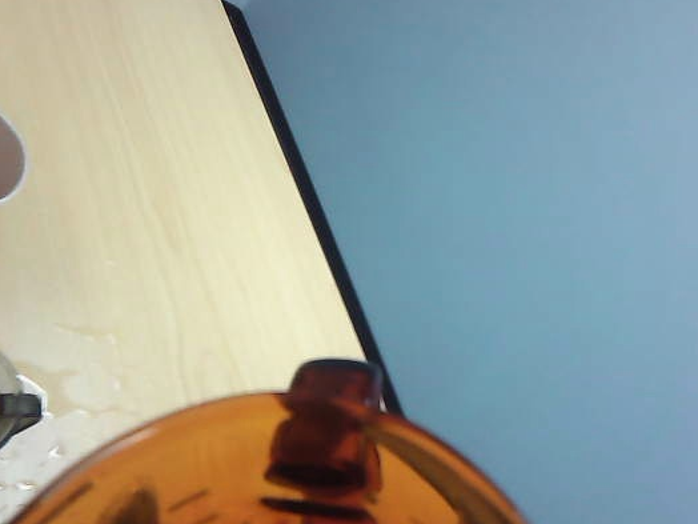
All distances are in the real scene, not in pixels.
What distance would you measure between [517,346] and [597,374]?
0.214 metres

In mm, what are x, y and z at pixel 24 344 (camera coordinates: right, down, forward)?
(-183, 47, 349)

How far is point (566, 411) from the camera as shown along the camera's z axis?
4.852 ft

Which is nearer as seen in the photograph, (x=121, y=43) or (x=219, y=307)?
(x=219, y=307)

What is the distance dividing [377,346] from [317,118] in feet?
2.749

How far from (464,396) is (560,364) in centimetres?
30.2

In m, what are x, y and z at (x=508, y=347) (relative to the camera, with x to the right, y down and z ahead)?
(0.423, 0.227, 1.599)

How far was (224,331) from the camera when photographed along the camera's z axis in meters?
0.471

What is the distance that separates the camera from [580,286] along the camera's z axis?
147.4 cm

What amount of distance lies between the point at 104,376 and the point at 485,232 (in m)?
1.402

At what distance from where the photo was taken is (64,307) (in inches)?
14.98

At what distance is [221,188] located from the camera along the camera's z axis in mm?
566

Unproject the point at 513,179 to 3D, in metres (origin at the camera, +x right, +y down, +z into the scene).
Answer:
(0.440, -0.221, 1.611)

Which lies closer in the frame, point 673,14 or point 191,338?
point 191,338

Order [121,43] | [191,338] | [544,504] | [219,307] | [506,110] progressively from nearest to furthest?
[191,338] < [219,307] < [121,43] < [544,504] < [506,110]

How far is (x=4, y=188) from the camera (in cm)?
29.1

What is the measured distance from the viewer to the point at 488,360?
64.41 inches

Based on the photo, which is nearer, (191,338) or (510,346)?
(191,338)

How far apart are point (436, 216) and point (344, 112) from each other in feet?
1.789

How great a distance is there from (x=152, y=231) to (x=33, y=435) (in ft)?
0.608

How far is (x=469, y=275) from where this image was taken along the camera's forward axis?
1693 mm

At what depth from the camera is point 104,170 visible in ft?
1.535

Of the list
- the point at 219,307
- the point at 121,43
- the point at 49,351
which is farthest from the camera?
the point at 121,43
